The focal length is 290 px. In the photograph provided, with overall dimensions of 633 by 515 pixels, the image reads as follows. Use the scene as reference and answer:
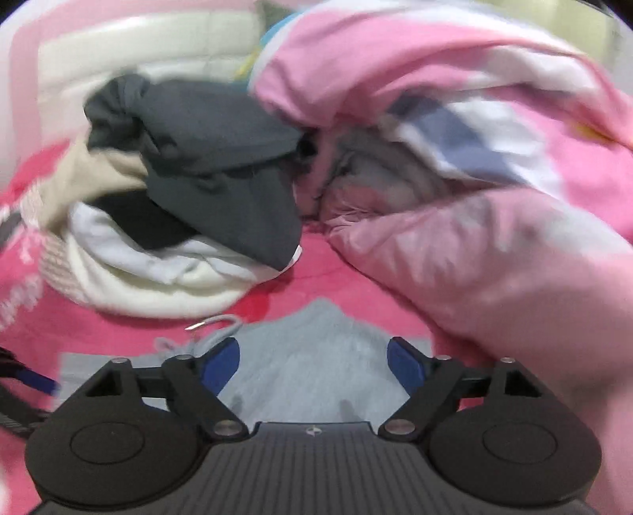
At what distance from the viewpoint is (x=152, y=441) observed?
47 mm

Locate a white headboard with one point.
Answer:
(139,44)

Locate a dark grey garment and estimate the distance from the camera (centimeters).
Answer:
(222,159), 27.3 centimeters

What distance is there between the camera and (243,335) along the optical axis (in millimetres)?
310

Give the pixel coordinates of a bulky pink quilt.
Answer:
(475, 258)

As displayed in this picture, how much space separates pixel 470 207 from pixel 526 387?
24.1 cm

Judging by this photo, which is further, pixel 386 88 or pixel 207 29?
pixel 207 29

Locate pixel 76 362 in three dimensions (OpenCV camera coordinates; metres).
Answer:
(-0.254, 0.096, 0.229)

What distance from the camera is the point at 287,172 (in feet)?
1.121

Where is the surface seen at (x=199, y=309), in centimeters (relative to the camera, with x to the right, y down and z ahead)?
(-13.1, 4.2, 32.2)

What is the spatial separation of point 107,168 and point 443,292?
1.347 ft

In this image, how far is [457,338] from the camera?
0.330 meters

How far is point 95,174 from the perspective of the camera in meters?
0.266

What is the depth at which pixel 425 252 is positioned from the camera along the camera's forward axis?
306 mm

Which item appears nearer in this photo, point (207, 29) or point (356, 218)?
point (356, 218)

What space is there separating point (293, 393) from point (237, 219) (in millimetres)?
182

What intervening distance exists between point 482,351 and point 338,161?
1.017ft

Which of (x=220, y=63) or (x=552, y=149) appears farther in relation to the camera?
(x=220, y=63)

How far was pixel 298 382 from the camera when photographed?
276mm

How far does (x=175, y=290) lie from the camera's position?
307 mm
